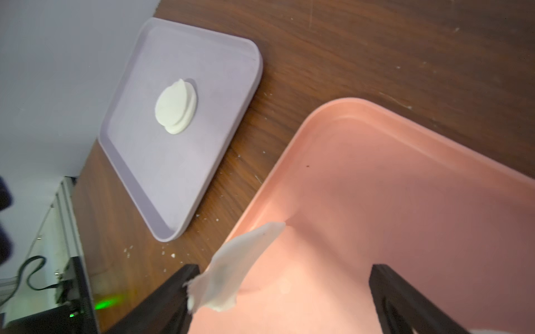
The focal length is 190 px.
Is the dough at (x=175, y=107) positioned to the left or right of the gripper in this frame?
Left.
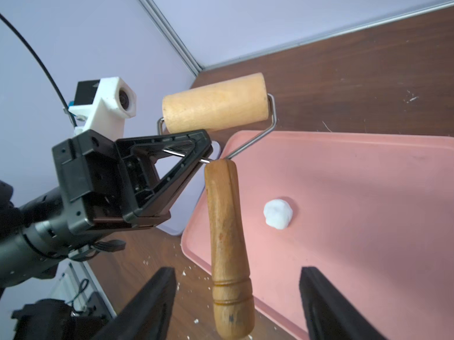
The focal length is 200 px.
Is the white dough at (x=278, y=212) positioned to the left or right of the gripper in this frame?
Right.
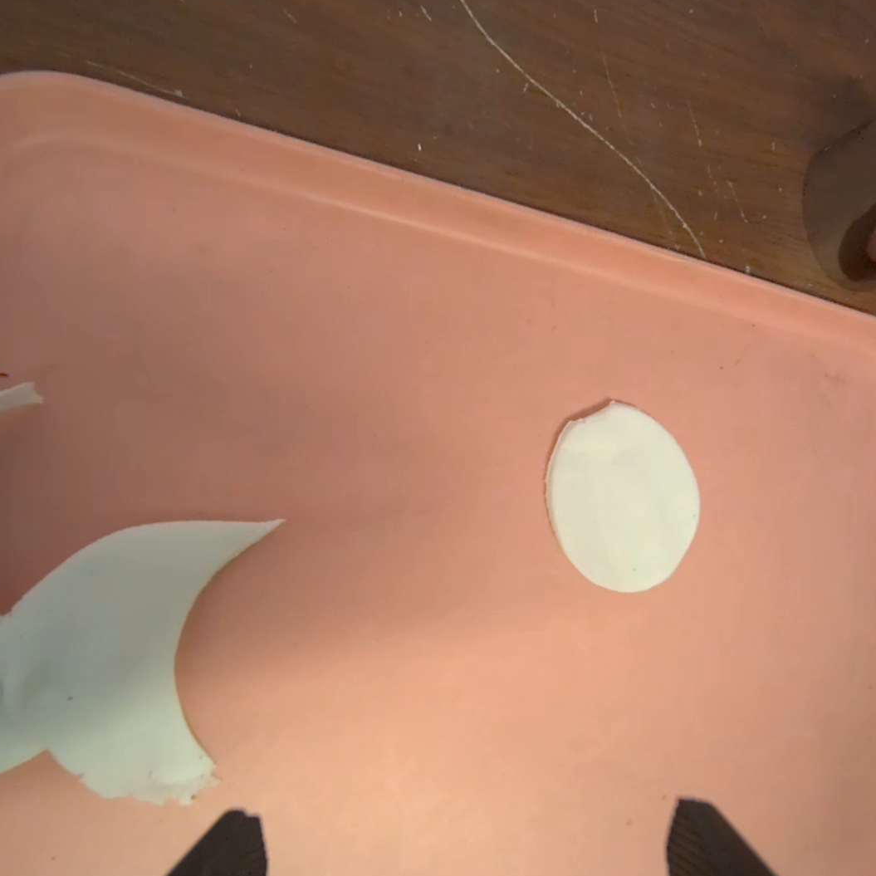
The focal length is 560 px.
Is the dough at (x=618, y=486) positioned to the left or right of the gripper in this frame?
Right.
